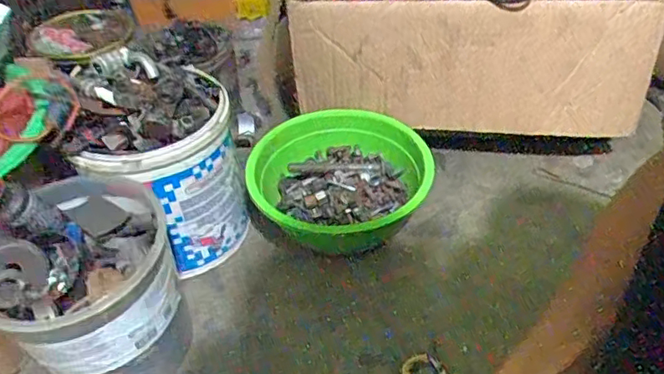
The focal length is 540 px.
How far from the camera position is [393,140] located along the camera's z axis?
0.714 meters

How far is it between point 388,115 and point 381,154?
5.5 cm

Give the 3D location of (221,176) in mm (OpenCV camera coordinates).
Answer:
(-123, -12, 603)

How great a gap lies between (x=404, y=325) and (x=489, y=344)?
90 millimetres

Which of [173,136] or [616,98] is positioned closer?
[173,136]

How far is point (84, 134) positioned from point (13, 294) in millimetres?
161

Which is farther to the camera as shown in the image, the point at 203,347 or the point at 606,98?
the point at 606,98

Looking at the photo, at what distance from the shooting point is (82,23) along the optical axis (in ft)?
2.665

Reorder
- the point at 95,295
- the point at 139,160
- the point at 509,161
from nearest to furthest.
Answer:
the point at 95,295 → the point at 139,160 → the point at 509,161

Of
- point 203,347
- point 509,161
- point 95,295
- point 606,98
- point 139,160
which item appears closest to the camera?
point 95,295

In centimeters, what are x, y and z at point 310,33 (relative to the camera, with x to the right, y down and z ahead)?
(-2.7, -19.5, 69.2)

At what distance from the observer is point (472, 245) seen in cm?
66.8

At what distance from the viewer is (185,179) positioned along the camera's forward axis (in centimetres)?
56.2

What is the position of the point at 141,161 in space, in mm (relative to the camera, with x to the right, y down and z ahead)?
(-185, -25, 527)

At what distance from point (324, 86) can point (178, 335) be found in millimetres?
370

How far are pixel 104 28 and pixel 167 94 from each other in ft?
1.137

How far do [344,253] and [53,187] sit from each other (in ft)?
1.071

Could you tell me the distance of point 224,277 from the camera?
64.5 centimetres

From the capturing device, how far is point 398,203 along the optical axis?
687 mm

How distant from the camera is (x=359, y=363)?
56.0 cm

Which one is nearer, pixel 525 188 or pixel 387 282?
pixel 387 282

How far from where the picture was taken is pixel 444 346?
0.558m

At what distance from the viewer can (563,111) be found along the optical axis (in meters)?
0.694
